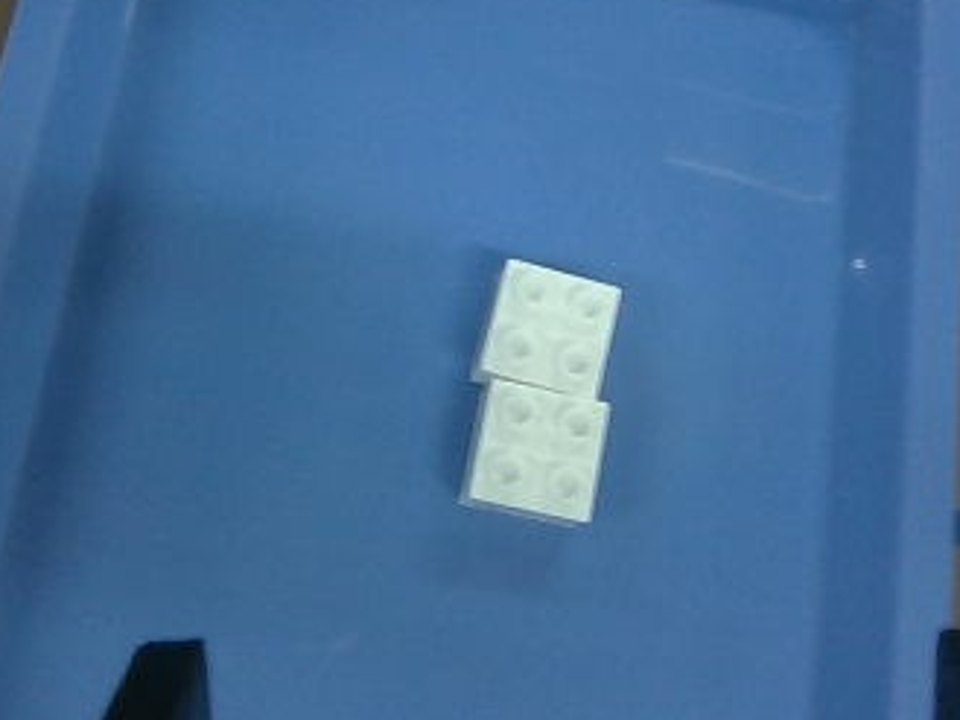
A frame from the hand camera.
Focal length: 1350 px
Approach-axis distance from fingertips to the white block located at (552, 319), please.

202 mm forward.

